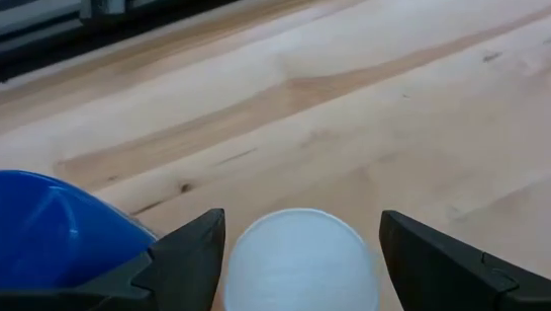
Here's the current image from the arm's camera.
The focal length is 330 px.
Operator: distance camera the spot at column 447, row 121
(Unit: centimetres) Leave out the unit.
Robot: 19.1
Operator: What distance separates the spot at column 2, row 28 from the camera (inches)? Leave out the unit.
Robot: 8.1
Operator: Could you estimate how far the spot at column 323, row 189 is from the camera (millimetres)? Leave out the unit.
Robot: 176
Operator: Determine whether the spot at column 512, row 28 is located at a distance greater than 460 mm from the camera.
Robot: No.
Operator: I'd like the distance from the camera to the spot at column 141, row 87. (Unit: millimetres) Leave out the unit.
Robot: 204
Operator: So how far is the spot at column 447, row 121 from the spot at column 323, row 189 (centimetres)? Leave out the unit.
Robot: 8.6
